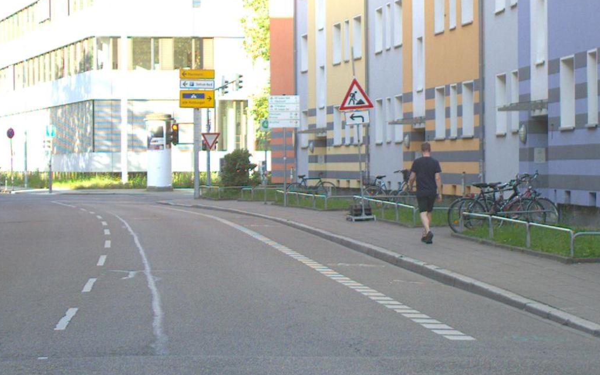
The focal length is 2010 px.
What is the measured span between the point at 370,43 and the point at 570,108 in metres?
26.9

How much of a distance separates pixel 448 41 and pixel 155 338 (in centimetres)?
3774

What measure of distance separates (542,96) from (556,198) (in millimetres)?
5107

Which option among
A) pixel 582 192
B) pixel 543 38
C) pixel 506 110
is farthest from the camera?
pixel 506 110

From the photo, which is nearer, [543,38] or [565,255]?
[565,255]

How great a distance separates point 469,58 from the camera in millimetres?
51010

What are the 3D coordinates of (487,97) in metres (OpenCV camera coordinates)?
(4.63, -2.20, 49.85)

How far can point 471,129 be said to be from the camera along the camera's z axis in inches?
2018

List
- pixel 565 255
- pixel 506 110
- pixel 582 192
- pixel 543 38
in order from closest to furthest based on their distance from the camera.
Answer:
1. pixel 565 255
2. pixel 582 192
3. pixel 543 38
4. pixel 506 110

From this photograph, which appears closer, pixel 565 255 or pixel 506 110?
pixel 565 255

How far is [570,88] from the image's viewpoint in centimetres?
3943

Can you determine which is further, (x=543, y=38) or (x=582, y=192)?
(x=543, y=38)

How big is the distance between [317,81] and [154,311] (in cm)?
5543

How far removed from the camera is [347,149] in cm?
6972

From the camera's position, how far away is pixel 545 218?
124 feet

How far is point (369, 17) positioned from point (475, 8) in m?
15.5

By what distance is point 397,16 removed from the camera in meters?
62.5

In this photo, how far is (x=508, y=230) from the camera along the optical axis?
34264mm

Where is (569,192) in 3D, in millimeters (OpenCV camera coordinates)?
(5297, 98, 39683)

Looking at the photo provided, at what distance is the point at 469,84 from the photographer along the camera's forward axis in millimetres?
51241

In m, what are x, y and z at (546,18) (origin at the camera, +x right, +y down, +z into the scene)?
(5.13, -3.50, 42.05)

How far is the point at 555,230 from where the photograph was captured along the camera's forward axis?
34068mm

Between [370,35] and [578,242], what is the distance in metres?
35.3
